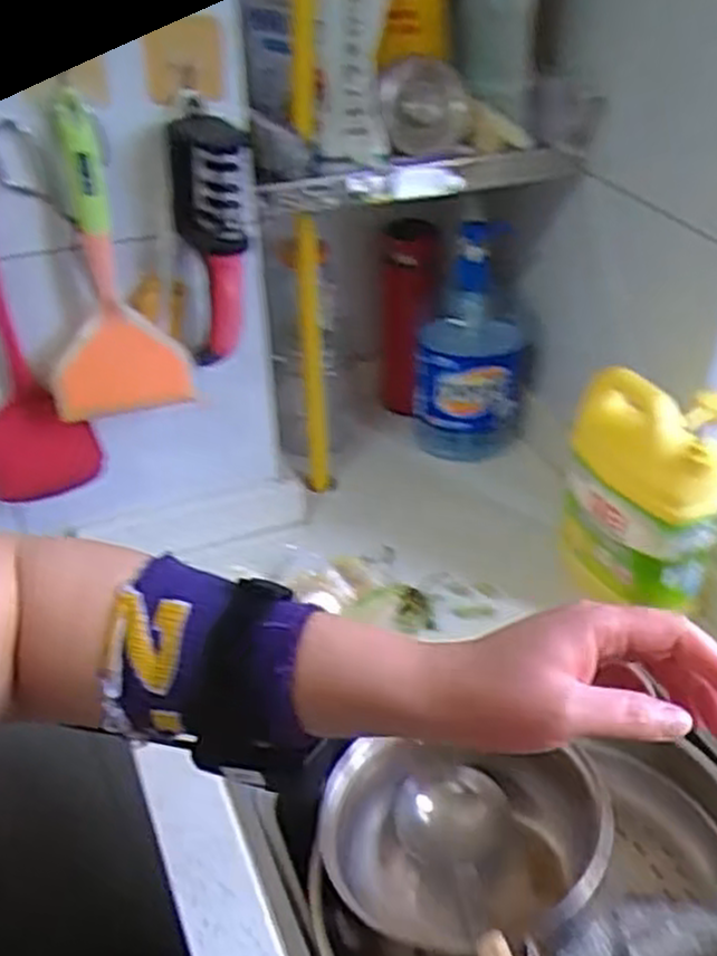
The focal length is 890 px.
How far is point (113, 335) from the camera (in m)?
0.721
